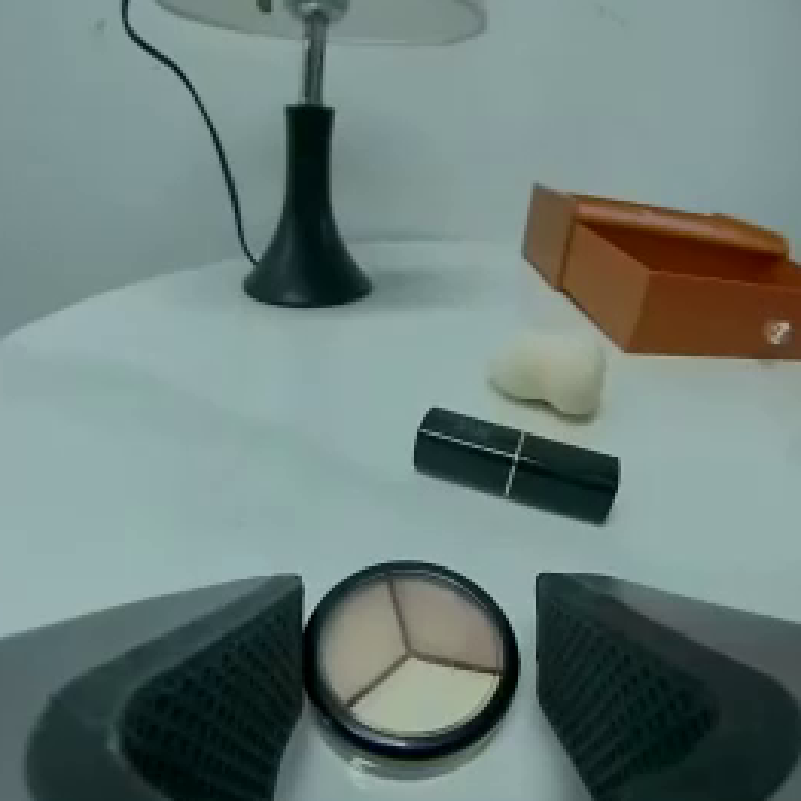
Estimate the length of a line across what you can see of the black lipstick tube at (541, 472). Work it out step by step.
Physical size ≈ 7.5 cm
Opposite edges: (414, 437), (617, 494)
Size in the image = √((617 - 414)² + (494 - 437)²) = 211 px
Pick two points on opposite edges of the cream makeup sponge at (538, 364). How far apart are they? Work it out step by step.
Physical size ≈ 5.0 cm
Opposite edges: (500, 352), (602, 384)
Size in the image = √((602 - 500)² + (384 - 352)²) = 107 px
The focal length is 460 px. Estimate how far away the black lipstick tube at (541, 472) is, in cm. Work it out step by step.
Depth = focal length × physical size / size in the image = 460 × 7.5 / 211 = 16.4 cm
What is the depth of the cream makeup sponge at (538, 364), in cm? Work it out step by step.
Depth = focal length × physical size / size in the image = 460 × 5.0 / 107 = 21.5 cm
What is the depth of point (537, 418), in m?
0.215
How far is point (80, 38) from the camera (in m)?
0.304
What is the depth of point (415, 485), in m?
0.168
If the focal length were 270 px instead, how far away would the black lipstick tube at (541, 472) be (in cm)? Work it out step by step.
Depth = focal length × physical size / size in the image = 270 × 7.5 / 211 = 9.6 cm
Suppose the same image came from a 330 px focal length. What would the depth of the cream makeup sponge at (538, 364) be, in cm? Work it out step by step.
Depth = focal length × physical size / size in the image = 330 × 5.0 / 107 = 15.4 cm
